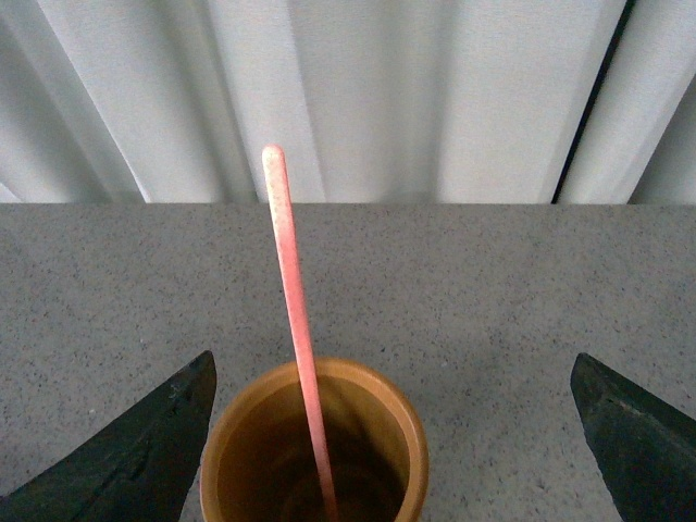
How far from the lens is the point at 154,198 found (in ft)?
1.504

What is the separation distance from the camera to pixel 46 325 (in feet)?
1.184

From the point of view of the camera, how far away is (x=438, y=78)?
36.4cm

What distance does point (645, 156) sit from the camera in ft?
1.276

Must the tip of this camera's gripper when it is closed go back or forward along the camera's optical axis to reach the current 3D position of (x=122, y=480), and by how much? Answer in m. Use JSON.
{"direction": "back", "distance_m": 0.035}

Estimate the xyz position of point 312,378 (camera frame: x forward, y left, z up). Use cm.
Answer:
(17.0, 1.4, -4.4)

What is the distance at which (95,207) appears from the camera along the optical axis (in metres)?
0.463

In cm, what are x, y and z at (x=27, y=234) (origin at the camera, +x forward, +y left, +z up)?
(43.9, 33.0, 3.3)

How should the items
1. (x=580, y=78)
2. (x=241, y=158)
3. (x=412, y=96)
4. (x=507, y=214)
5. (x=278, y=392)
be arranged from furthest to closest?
(x=241, y=158)
(x=507, y=214)
(x=412, y=96)
(x=580, y=78)
(x=278, y=392)

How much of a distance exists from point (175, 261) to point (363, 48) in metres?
0.248

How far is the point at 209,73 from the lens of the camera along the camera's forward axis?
39.0 centimetres

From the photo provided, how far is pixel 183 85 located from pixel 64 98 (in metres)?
0.160

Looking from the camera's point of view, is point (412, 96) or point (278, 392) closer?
point (278, 392)

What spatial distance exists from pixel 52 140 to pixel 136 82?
164 mm

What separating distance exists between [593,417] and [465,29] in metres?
0.304

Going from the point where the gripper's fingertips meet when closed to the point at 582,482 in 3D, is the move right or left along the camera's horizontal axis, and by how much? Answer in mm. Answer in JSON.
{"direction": "right", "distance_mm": 132}

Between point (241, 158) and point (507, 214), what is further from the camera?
point (241, 158)

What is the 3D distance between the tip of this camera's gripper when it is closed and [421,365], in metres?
0.226

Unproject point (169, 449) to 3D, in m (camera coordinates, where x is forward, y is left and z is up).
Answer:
(0.078, 0.033, -0.033)

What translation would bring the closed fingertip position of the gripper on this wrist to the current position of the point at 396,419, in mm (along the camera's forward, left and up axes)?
(63, -10, -35)

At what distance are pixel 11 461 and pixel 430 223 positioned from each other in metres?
0.372

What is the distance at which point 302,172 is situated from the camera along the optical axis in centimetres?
41.5

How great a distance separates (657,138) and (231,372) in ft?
1.346

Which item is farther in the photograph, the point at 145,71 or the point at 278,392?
the point at 145,71

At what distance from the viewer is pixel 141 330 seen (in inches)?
13.83

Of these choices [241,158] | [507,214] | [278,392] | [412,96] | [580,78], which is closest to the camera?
[278,392]

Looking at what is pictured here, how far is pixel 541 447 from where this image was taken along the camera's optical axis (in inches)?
10.74
